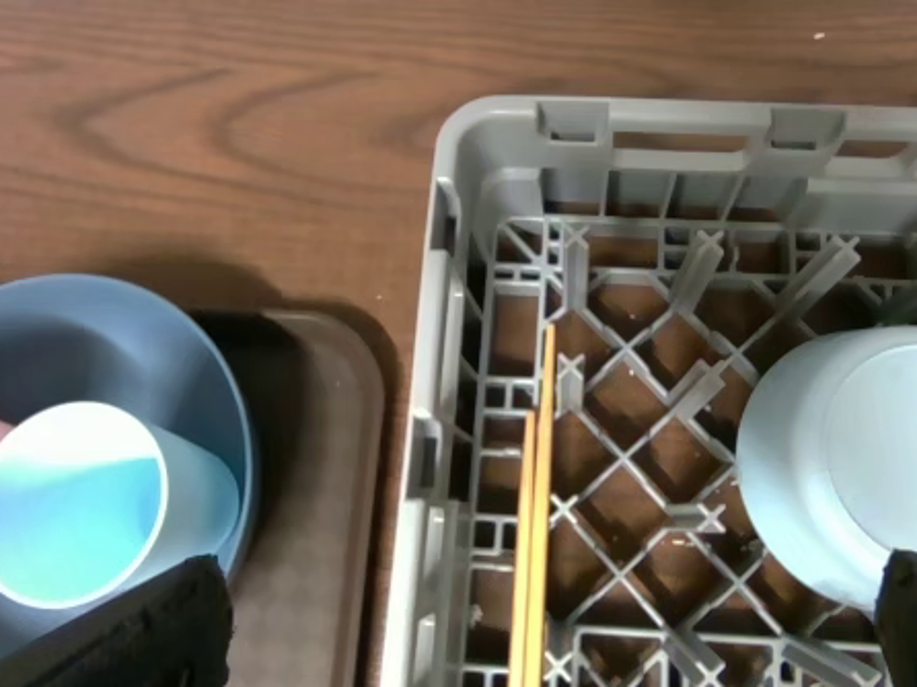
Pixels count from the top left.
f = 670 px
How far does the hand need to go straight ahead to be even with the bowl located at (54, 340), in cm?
Approx. 24.7 cm.

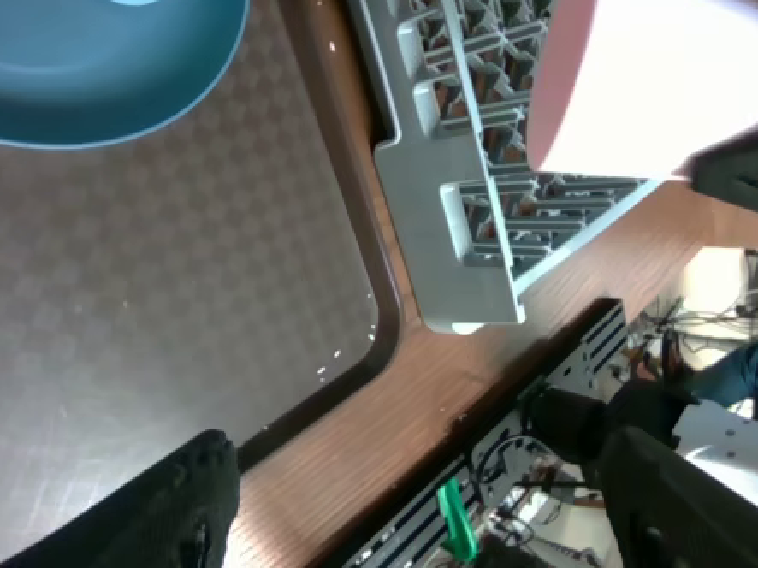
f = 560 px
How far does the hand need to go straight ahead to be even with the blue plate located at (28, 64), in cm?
Approx. 21.6 cm.

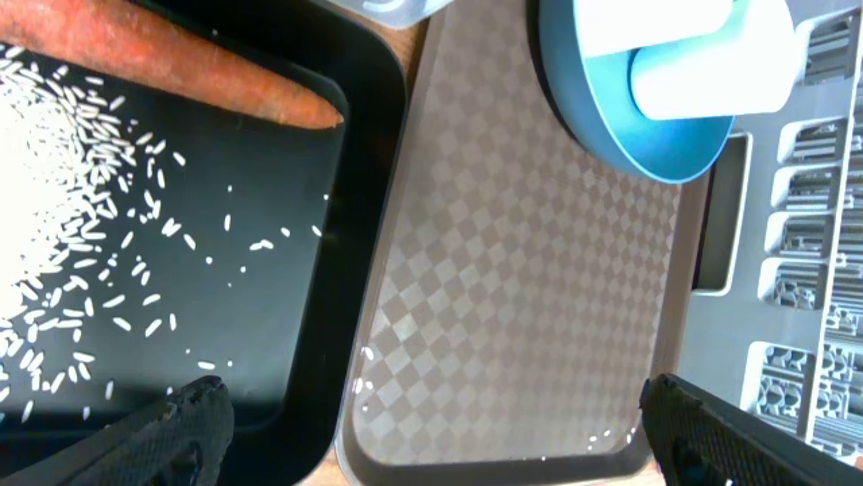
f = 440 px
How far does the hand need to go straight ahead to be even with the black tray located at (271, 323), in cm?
Approx. 8.8 cm.

